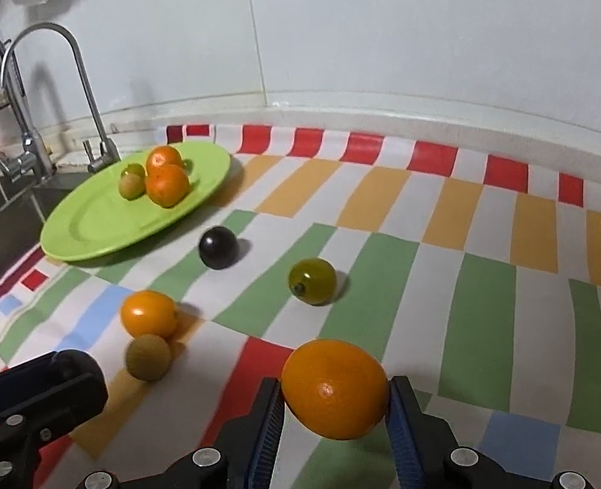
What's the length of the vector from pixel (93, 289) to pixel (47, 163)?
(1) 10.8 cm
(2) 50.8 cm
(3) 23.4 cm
(2) 50.8 cm
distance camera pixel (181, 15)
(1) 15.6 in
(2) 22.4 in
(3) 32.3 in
(1) 15.6 in
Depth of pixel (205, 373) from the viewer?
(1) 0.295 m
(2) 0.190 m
(2) 0.190 m
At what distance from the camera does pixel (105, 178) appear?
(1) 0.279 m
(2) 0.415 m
(2) 0.415 m
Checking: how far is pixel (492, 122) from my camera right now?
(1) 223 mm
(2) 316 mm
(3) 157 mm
(2) 316 mm
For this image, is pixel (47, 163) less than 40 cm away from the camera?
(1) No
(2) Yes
(1) No
